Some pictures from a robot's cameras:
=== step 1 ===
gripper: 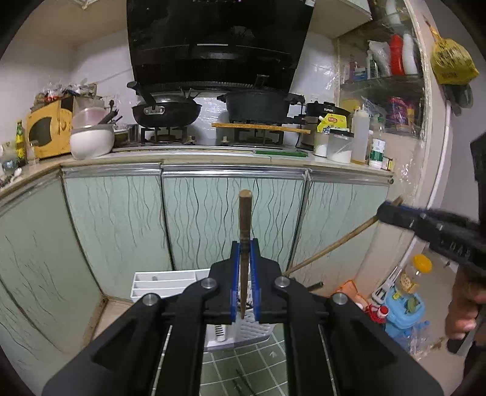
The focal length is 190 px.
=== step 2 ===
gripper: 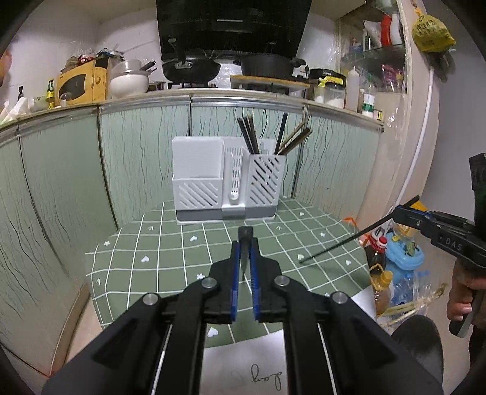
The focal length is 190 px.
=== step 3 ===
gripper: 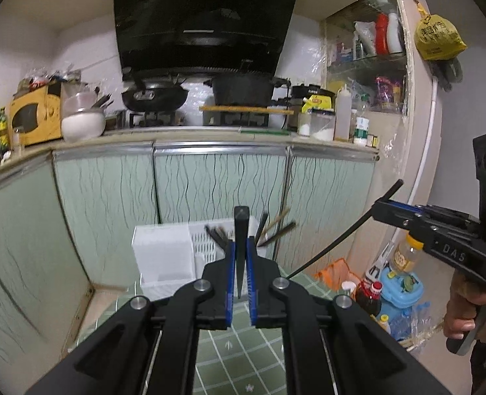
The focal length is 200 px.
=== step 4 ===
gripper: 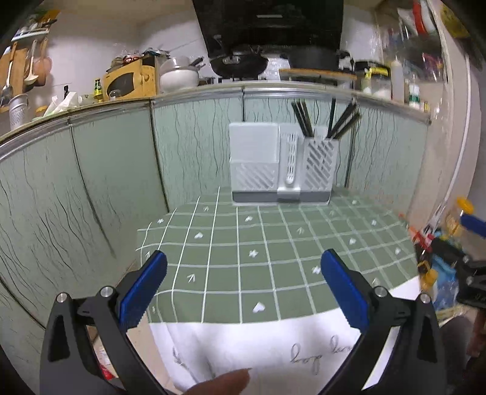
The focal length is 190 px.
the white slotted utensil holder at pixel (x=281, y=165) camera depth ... 0.394 m.
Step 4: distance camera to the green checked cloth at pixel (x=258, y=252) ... 0.307 m.
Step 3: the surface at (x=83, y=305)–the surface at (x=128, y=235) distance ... 0.505 m.
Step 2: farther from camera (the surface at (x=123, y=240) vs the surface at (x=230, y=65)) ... The surface at (x=230, y=65).
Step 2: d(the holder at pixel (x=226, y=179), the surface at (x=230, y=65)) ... 1.069 m.
